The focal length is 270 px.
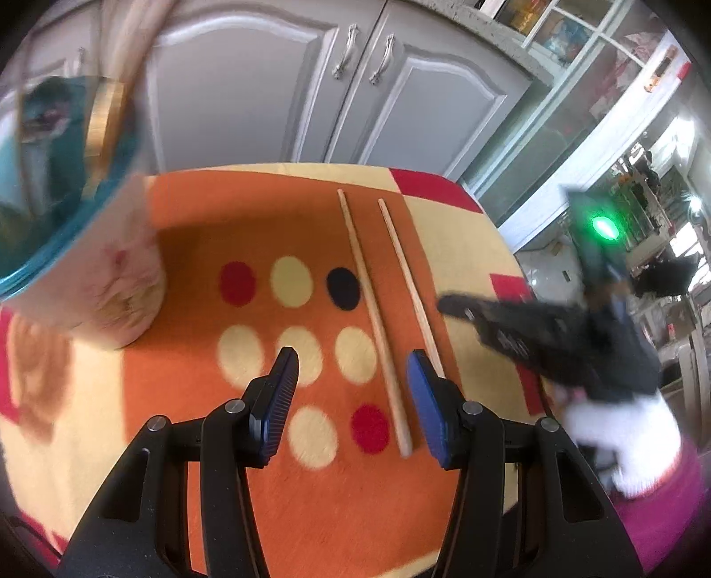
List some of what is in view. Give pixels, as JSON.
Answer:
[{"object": "floral cup", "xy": [111, 289]}]

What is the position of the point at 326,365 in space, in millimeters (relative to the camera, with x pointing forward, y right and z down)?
(180, -17, 50)

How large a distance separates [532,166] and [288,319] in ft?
2.900

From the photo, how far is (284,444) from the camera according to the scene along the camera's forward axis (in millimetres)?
147

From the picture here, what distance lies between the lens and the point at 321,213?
238mm

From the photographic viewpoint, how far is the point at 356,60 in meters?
0.346

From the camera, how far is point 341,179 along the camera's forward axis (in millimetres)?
268

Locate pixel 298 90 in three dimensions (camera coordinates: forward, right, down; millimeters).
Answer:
(376, -92, -347)

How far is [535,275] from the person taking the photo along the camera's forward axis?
1.423 meters

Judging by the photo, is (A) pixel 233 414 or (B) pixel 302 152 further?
(B) pixel 302 152

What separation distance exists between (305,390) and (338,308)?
0.213ft

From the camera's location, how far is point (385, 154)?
0.589 metres

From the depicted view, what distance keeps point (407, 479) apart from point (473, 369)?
0.110 meters

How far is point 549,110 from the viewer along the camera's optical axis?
0.456 m

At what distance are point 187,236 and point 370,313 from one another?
6.22 inches

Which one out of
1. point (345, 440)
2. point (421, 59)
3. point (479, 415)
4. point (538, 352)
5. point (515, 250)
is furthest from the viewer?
point (515, 250)

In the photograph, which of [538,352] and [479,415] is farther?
[538,352]

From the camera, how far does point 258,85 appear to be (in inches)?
13.37
